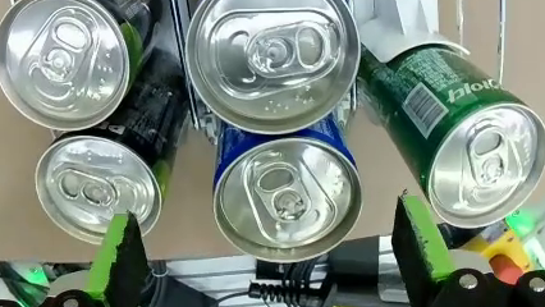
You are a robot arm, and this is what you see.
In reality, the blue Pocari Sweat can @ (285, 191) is 1.9 inches wide.
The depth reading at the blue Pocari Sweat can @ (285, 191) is 5.9 inches.
